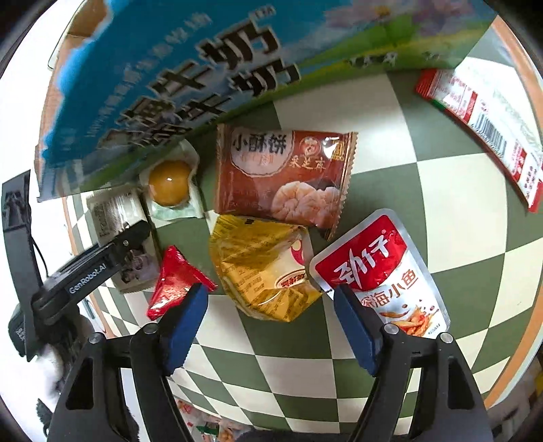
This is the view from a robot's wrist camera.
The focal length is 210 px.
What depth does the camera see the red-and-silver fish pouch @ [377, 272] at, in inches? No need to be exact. 5 in from the camera.
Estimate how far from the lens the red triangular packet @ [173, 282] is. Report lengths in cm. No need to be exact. The depth is 18 cm.
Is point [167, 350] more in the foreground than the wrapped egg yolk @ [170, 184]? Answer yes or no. yes
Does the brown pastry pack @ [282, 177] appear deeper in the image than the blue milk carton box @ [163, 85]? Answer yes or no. yes
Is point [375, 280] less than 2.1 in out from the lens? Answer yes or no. no
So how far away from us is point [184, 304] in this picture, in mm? About 88 mm.
